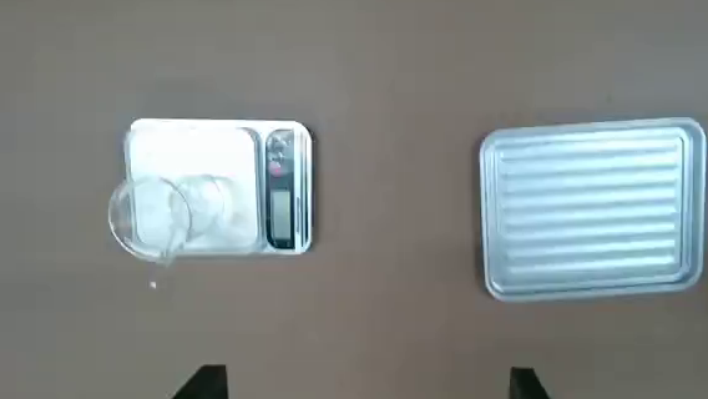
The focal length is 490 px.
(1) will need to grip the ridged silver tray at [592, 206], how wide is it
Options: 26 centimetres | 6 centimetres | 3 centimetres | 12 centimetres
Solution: 26 centimetres
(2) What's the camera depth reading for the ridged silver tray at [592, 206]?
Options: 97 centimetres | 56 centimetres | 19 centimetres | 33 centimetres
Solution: 56 centimetres
